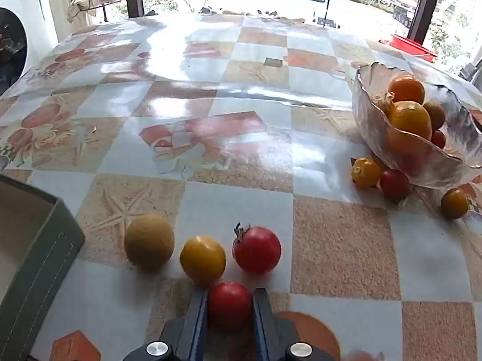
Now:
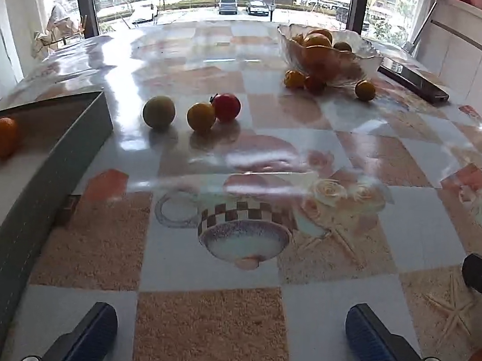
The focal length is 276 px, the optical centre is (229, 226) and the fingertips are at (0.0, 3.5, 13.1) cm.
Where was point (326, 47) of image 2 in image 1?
[425, 138]
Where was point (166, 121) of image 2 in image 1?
[157, 262]
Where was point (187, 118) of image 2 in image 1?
[185, 267]
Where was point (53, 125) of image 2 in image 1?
[17, 209]
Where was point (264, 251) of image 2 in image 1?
out of view
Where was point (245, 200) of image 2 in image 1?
out of view
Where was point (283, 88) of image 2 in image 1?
[348, 186]
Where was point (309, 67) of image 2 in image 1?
[392, 154]
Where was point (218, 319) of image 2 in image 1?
out of view
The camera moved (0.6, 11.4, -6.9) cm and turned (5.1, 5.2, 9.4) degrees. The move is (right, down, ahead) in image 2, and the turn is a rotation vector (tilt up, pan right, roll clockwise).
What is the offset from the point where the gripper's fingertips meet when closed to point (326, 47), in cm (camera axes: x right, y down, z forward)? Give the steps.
In image 1: (425, 138)
Lens distortion: too large to triangulate
Depth by eye ≈ 20.9 cm
Right of the camera ≈ 9.1 cm
Down from the camera ≈ -17.0 cm
From the fingertips = (right, down, depth) − fingertips = (9.1, -17.0, 20.9) − (0.0, 3.5, 13.1) = (9.1, -20.5, 7.8) cm
Would the fingertips close on that exact spot? no
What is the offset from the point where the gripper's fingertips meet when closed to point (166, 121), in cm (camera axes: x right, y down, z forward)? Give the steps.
In image 1: (157, 262)
Lens distortion: small
Corrected for the turn = (157, 262) rotated by (-5.1, -5.2, -9.4) degrees = (137, 303)
Parallax in y = 303 − 121 = 182 px
Pixels from centre = 303 − 226 = 77 px
Depth = (focal length × move down − pixels from centre × move ahead) / parallax = (276 × 11.4 − 77 × (-6.9)) / 182 = (3146.4 − (-531.3)) / 182 = 3677.7 / 182 = 20.2 cm
Right of the camera ≈ -5.0 cm
Down from the camera ≈ -8.3 cm
From the fingertips = (right, down, depth) − fingertips = (-5.0, -8.3, 20.2) − (0.0, 3.5, 13.1) = (-5.0, -11.8, 7.1) cm
Would the fingertips close on that exact spot? no
